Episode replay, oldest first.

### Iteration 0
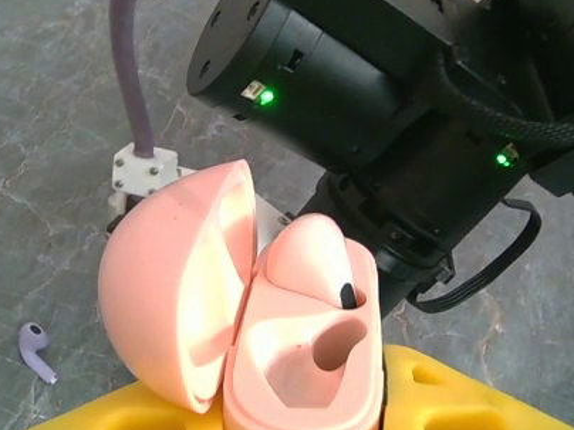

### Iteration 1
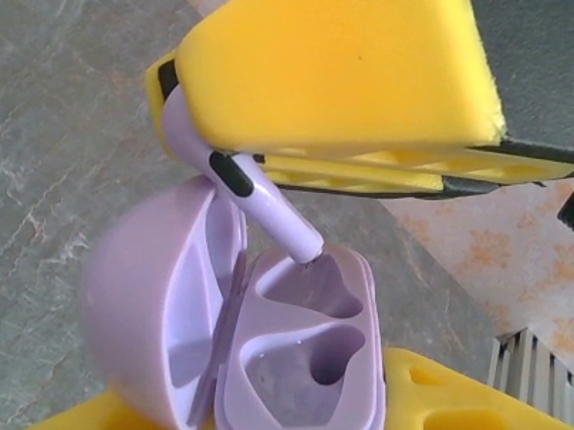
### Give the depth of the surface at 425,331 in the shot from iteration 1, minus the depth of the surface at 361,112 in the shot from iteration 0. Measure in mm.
371

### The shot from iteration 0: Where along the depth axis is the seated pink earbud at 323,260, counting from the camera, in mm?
86

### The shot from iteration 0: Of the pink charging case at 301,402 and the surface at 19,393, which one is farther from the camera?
surface at 19,393

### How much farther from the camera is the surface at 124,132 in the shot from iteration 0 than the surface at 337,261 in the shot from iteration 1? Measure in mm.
301

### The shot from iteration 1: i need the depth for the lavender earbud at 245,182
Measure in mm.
79

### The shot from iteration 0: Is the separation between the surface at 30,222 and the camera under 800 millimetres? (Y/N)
Y

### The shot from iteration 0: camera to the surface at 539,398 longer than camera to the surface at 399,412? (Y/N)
Y

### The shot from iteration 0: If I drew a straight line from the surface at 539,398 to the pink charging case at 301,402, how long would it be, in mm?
372

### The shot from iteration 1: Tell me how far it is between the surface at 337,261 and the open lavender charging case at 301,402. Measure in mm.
26

